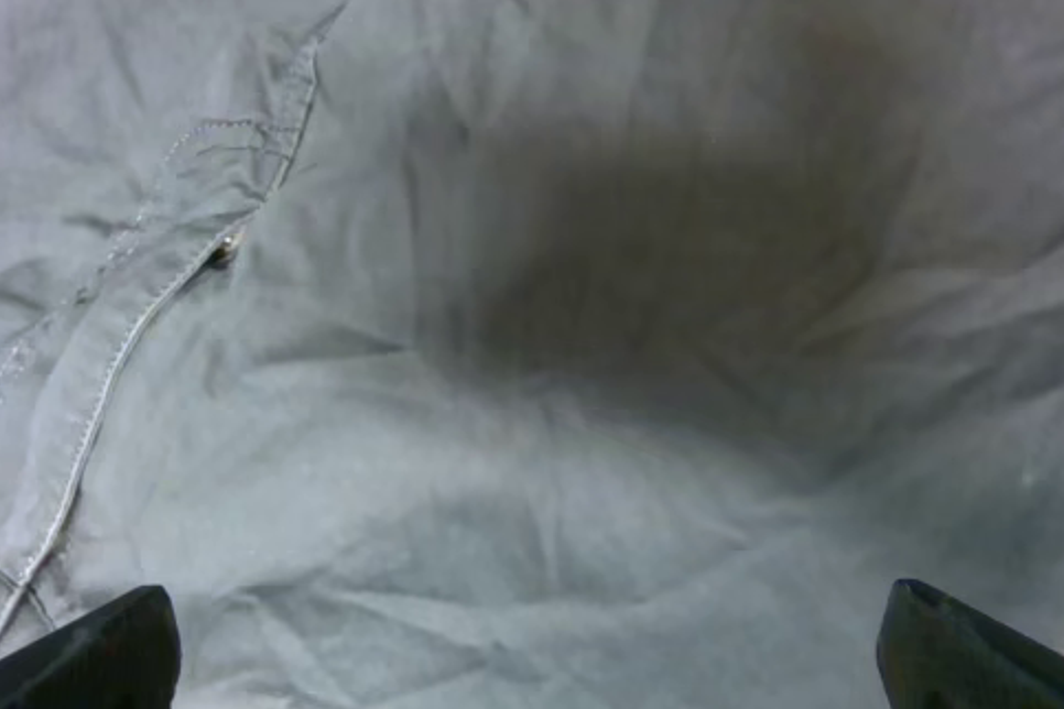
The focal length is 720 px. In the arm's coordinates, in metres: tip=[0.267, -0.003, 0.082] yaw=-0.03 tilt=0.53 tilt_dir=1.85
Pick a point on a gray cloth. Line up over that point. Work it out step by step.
Gray cloth: pixel (708, 326)
Where the gripper would land: (585, 540)
Offset right in the picture: about 0.031 m
Offset up in the picture: about 0.055 m
Picture right, in the arm's axes = (cos(yaw), sin(yaw)) = (cos(-0.03), sin(-0.03)) = (1.000, -0.030)
Picture up, in the arm's axes = (-sin(yaw), cos(yaw)) = (0.030, 1.000)
Move = offset right * picture right + offset up * picture up = 0.031 * (1.000, -0.030) + 0.055 * (0.030, 1.000) = (0.033, 0.054) m
Goal = tip + move = (0.267, -0.003) + (0.033, 0.054) = (0.300, 0.051) m
Length of the move = sqrt(0.033^2 + 0.054^2) = 0.063 m
Lined up before moving (within 0.02 m)? 0.063 >= 0.02, so no
